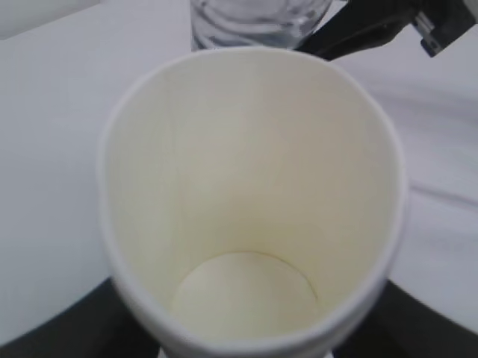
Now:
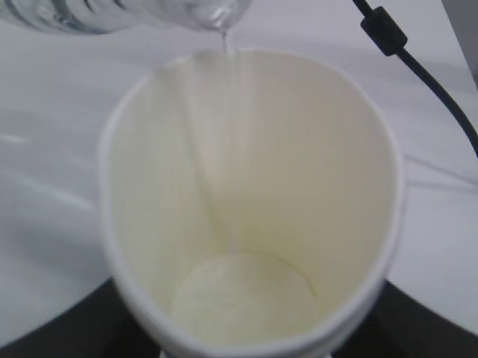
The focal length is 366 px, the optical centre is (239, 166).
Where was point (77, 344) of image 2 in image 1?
on the gripper
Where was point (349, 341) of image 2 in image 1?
on the gripper
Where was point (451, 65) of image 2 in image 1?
out of view
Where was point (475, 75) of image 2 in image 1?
out of view
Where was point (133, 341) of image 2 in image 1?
on the gripper
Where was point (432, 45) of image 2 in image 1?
out of view
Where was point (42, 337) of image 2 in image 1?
on the gripper
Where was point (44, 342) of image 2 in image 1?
on the gripper
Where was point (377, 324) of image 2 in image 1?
on the gripper
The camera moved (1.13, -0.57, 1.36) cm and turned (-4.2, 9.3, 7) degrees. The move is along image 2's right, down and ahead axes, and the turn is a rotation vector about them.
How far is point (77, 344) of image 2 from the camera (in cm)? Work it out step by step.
In image 1: it moves with the camera, so can't triangulate
Depth by eye ≈ 6.4 cm
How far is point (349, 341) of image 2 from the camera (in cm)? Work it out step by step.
In image 1: it moves with the camera, so can't triangulate
Depth by eye ≈ 8.1 cm
